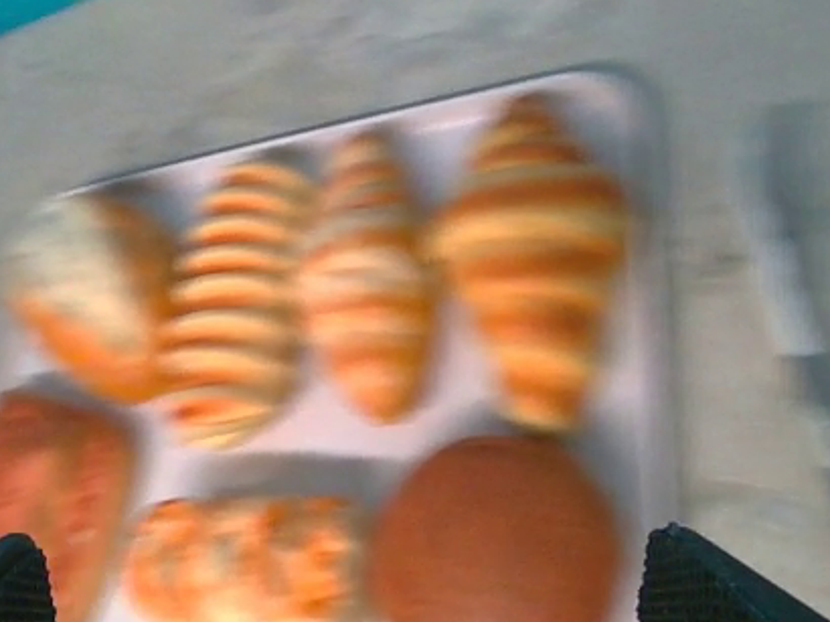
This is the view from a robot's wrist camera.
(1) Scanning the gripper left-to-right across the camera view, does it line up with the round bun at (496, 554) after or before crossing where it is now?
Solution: after
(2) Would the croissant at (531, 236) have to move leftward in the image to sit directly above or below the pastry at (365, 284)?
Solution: yes
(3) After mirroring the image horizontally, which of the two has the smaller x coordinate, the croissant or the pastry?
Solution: the croissant
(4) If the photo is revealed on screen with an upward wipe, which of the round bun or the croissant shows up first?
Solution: the round bun
